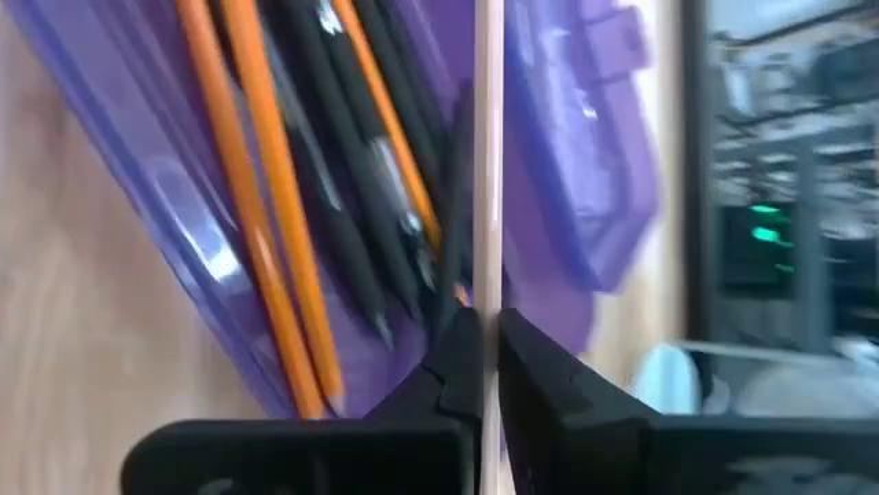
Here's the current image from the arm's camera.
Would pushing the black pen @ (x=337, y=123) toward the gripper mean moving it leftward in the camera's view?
no
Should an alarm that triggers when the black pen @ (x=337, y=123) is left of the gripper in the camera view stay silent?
no
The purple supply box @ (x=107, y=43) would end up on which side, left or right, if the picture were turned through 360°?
left
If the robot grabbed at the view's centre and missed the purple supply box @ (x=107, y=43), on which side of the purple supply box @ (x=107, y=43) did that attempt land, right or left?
right
